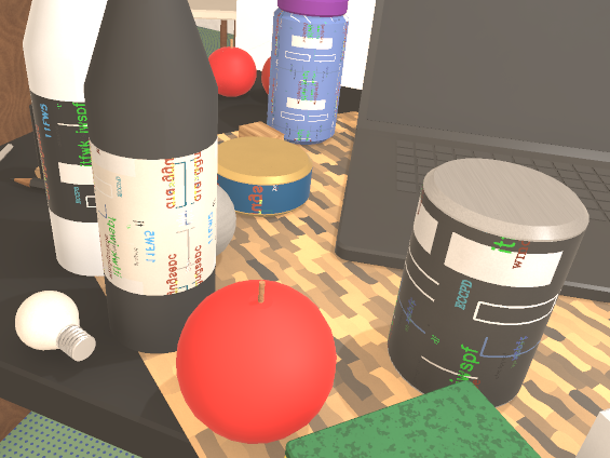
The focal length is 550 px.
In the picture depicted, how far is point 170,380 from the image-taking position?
11.11 inches

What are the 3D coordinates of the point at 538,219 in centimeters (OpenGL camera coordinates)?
(9.8, 0.4, -23.3)

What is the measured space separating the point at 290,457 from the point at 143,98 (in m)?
0.152

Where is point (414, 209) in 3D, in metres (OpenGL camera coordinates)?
(0.086, 0.016, -0.437)

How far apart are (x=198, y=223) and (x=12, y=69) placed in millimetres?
621

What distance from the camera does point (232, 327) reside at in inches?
8.93

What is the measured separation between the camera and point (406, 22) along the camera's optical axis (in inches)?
22.74

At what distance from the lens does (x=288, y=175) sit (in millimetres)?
416

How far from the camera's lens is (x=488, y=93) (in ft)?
1.865

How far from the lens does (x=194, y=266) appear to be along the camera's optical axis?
27.8 cm

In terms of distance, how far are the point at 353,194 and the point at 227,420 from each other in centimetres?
25.6

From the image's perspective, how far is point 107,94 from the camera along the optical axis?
0.737ft

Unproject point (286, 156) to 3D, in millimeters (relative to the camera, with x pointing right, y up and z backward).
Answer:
(-15, 59, -444)

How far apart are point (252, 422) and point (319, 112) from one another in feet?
1.203

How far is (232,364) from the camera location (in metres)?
0.220

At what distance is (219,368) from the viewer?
0.726 feet
